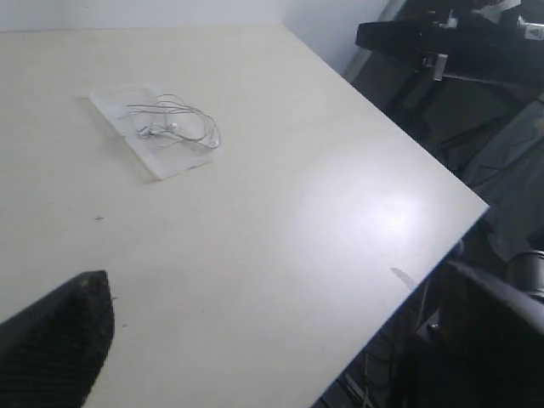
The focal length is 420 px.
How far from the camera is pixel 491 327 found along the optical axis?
0.093 meters

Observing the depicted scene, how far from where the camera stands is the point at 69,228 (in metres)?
0.474

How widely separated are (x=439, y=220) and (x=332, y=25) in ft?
2.467

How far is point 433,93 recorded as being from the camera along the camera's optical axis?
8.076 ft

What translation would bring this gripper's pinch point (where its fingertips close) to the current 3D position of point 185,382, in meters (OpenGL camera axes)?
(-0.085, -0.161, -0.293)

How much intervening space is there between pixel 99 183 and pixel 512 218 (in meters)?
1.824

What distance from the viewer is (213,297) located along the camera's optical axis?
0.487 meters

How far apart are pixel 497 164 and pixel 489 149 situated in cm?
23.6

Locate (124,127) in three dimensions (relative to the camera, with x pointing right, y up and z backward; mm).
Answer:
(-213, 83, -613)

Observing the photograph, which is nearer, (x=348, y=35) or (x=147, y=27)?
(x=147, y=27)

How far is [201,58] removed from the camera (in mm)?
833

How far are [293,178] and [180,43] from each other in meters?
0.376

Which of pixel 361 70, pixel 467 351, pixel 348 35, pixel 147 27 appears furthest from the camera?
pixel 361 70

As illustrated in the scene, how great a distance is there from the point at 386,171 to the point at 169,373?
565 millimetres

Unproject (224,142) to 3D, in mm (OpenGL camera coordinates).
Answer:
(-75, 70, -685)

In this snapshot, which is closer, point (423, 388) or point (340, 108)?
point (423, 388)

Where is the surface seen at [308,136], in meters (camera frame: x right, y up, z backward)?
(0.071, 0.093, -0.795)

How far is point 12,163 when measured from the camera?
501 mm

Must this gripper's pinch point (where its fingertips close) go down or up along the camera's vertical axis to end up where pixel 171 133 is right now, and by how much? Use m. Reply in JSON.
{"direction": "up", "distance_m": 0.112}

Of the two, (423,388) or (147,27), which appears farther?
(147,27)

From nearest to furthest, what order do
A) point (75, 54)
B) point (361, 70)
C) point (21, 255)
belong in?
point (21, 255)
point (75, 54)
point (361, 70)

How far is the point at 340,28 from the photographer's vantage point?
1.319 metres

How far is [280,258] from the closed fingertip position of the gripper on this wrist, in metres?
0.450

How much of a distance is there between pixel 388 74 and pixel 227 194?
87.92 inches

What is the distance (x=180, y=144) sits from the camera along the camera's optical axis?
2.088ft

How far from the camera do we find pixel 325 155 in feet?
2.545

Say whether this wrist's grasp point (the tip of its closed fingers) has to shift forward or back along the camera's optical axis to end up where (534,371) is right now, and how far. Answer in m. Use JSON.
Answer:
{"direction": "back", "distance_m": 0.041}
